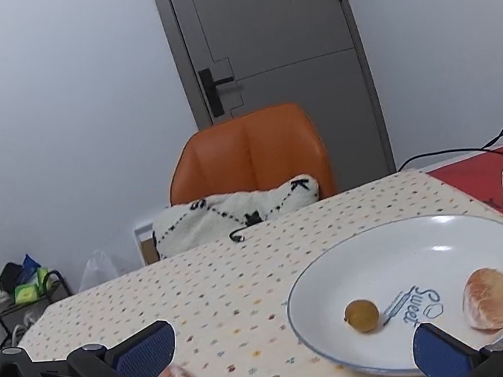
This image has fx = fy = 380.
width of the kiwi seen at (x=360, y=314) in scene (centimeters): 3
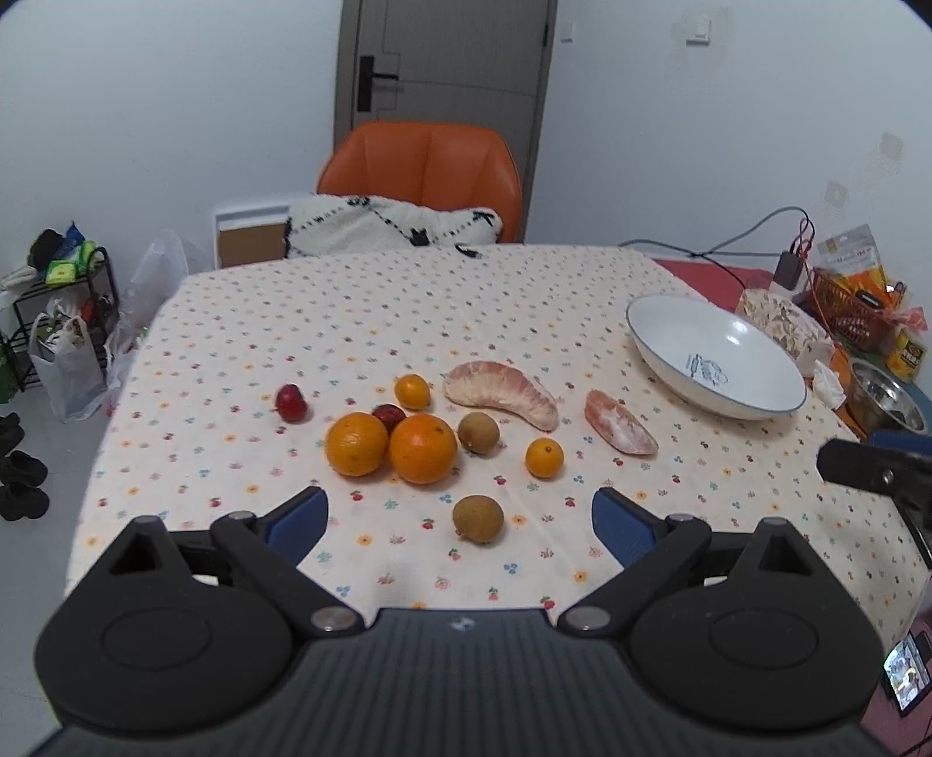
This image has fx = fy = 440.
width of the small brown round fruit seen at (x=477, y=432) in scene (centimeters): 3
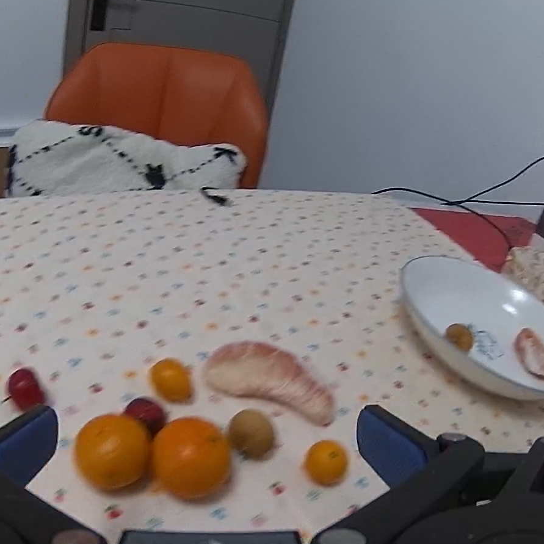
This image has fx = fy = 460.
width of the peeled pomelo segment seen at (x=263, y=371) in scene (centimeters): 3
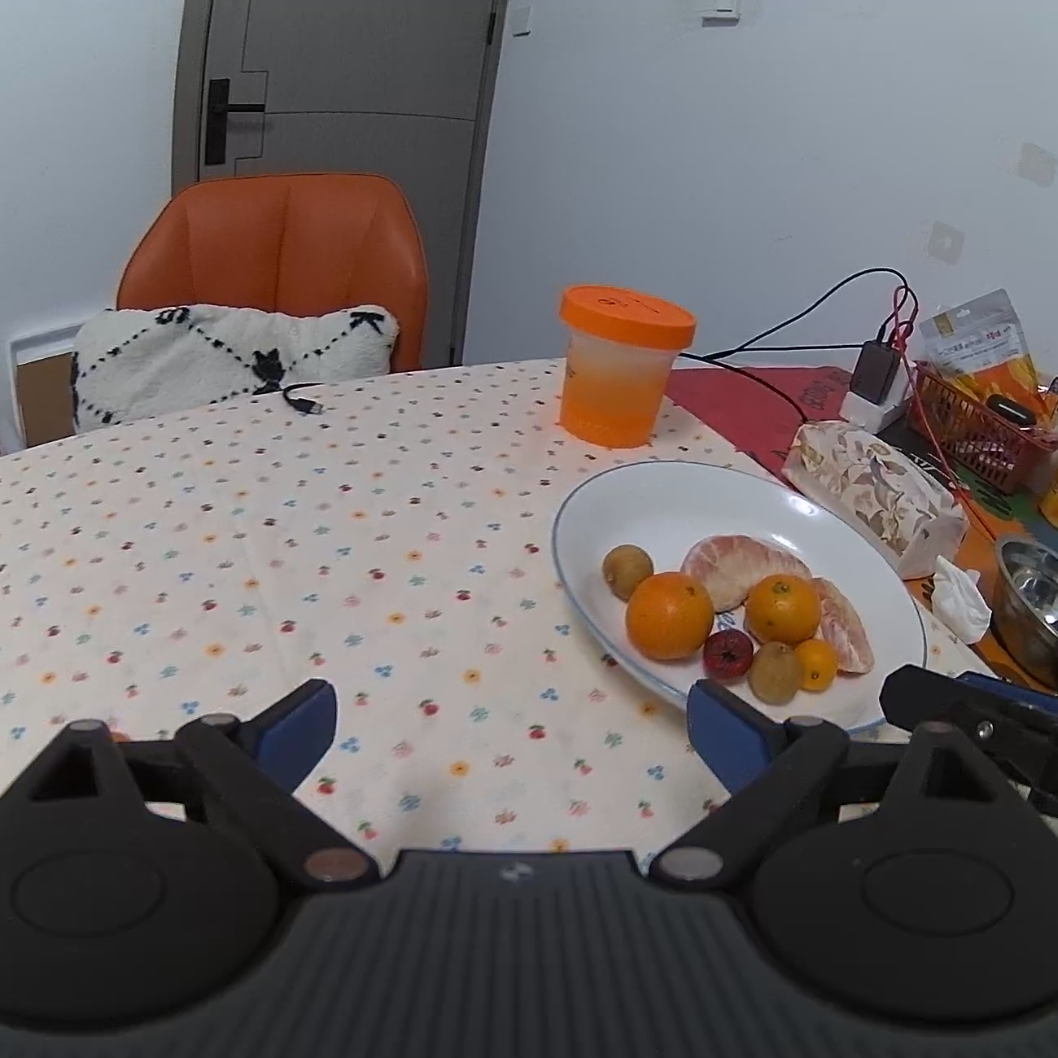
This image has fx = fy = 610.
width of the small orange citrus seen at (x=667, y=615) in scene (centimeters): 4
